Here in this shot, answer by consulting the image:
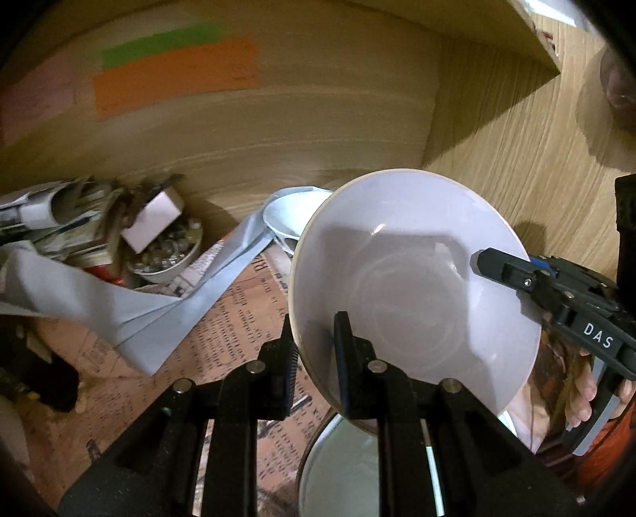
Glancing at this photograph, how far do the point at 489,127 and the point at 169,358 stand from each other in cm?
49.6

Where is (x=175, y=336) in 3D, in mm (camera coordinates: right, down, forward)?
(-136, 75, 197)

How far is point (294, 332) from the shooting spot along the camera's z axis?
9.3 centimetres

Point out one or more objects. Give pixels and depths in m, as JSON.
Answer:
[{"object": "white plate", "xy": [413, 286], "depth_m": 0.150}, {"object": "newspaper-lined shelf", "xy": [238, 317], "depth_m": 0.229}, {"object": "grey folded paper", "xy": [130, 315], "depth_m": 0.192}]

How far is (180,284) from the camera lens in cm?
22.9

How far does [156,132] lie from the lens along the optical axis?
0.205 m

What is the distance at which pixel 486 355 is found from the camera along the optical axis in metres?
0.117

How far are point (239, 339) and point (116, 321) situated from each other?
136mm

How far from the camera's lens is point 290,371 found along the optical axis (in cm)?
7.7

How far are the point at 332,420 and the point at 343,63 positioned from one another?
1.237 feet

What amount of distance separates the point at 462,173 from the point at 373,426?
15.81 inches

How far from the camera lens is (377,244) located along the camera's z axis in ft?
0.490

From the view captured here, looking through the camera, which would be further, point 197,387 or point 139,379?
point 139,379

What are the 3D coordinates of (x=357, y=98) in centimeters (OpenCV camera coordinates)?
(5.5, -22.2, 28.4)

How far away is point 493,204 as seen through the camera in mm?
300

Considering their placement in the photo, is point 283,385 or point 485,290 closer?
point 283,385

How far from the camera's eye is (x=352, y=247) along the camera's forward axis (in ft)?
0.460

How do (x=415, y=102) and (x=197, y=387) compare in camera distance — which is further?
(x=415, y=102)
